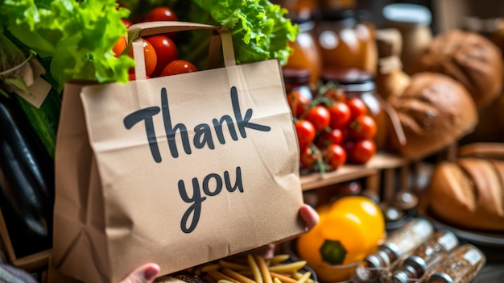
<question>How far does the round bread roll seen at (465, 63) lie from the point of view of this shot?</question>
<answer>roughly 126 centimeters</answer>
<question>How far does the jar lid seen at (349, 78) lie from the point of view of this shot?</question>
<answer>roughly 111 centimeters</answer>
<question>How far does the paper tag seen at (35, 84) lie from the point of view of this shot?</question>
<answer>roughly 83 centimeters</answer>
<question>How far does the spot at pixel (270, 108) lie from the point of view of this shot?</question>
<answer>roughly 89 centimeters</answer>
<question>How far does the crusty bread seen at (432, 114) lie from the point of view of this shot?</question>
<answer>roughly 114 centimeters</answer>
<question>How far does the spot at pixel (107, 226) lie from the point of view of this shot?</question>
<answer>roughly 79 centimeters</answer>
